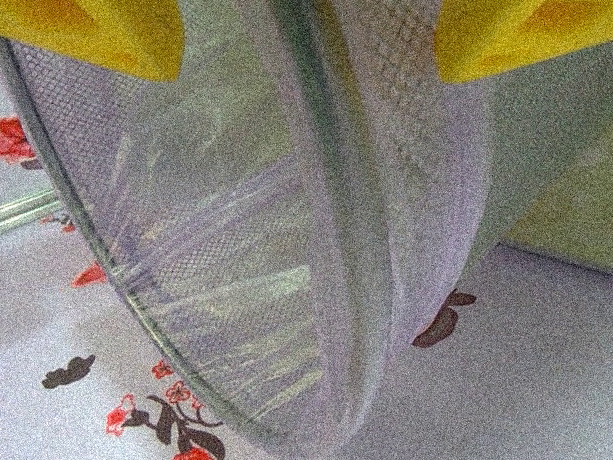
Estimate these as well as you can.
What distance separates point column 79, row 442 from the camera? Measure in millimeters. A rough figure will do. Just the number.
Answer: 310
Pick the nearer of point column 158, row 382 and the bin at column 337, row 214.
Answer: bin at column 337, row 214
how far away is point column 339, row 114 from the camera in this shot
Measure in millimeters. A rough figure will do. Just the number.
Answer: 83
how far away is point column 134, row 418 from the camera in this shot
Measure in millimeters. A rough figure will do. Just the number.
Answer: 319
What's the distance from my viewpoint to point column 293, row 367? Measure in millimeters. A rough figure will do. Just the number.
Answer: 217
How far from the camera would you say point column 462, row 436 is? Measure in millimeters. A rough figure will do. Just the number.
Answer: 257
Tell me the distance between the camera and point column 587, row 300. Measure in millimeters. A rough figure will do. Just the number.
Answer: 325
